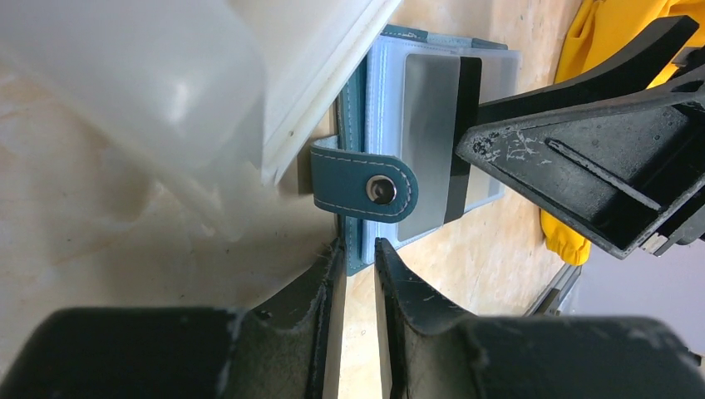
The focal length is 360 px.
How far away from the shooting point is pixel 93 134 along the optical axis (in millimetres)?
82

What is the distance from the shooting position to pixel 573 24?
1.122 ft

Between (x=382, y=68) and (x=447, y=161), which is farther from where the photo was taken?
(x=447, y=161)

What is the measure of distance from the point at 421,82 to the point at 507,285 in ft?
0.879

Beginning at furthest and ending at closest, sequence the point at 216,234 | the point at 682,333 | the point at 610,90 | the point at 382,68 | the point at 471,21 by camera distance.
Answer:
the point at 682,333, the point at 471,21, the point at 610,90, the point at 382,68, the point at 216,234

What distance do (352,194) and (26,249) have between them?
0.084 metres

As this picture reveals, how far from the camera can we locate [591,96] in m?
0.177

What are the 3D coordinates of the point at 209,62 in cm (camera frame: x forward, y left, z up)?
(9.8, 4.1, 3.8)

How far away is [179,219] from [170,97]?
3.3 centimetres

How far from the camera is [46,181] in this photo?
0.078 m

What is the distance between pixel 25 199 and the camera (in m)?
0.075

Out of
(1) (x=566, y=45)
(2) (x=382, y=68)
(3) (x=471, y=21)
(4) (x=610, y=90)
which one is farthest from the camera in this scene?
(1) (x=566, y=45)

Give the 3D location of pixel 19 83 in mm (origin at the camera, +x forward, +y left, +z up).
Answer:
(72, 68, 23)

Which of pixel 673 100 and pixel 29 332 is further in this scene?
pixel 673 100

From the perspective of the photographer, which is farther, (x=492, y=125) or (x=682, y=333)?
(x=682, y=333)

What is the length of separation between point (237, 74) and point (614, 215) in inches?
6.22

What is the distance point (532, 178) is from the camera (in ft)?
0.503

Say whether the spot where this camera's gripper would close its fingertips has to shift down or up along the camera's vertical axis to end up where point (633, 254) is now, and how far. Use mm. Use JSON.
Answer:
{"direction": "down", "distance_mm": 80}

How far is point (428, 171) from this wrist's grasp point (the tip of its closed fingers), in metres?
0.052

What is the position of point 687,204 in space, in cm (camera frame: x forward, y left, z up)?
(14.2, -13.2, -0.2)

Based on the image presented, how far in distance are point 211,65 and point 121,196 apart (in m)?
0.042

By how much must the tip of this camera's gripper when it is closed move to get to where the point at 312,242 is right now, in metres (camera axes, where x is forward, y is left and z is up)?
(-0.008, 0.018, 0.003)

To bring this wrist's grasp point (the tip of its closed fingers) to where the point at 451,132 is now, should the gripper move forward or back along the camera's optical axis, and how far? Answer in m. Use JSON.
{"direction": "forward", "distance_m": 0.029}

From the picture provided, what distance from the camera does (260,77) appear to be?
11.2 cm

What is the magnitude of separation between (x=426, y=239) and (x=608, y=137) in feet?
0.340

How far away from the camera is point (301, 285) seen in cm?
9.6

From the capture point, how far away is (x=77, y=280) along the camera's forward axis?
0.280 ft
